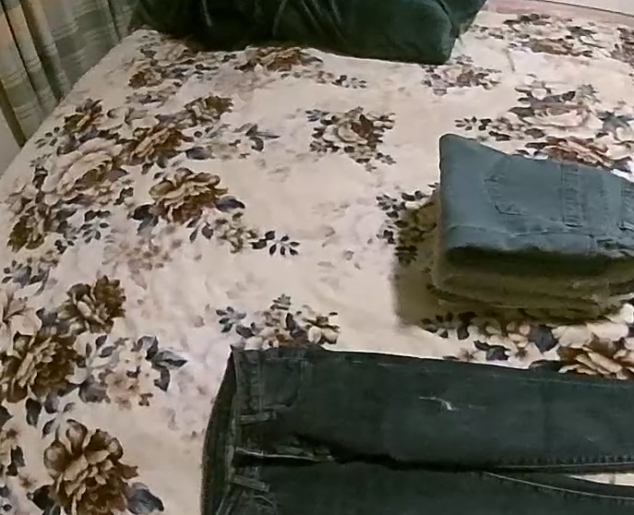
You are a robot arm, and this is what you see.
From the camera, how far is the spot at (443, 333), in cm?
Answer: Its depth is about 80.5cm.
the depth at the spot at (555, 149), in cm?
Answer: That's 110.1cm.
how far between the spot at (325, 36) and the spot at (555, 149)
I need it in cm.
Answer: Around 67.8cm, point to point.
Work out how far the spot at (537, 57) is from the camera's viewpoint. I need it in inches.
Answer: Maybe 55.3in.
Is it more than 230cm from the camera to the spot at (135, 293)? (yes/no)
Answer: No.
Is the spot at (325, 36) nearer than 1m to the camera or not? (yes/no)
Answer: No.
